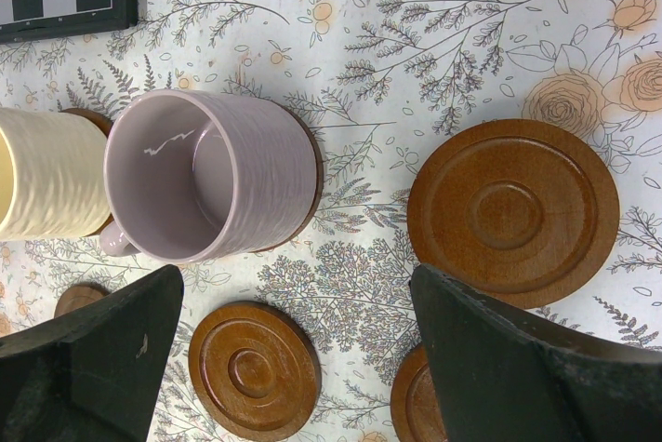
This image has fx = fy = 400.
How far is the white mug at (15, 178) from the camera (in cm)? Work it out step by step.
Physical size ~ 8.9 cm
Opposite edges: (15, 109), (15, 239)
Size in the image = 239 - 109 = 130 px
Distance = focal length * physical size / size in the image = 400 * 8.9 / 130 = 27.4 cm
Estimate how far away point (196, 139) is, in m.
0.287
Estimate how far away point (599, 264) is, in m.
0.215
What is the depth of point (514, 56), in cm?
22.8
